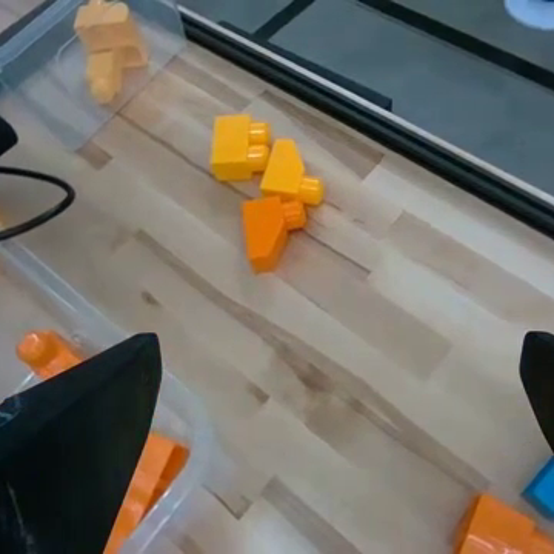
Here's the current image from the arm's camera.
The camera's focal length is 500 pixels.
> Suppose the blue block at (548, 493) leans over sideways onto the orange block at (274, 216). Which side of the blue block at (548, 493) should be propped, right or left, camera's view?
left
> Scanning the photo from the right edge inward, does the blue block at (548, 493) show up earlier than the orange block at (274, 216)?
yes
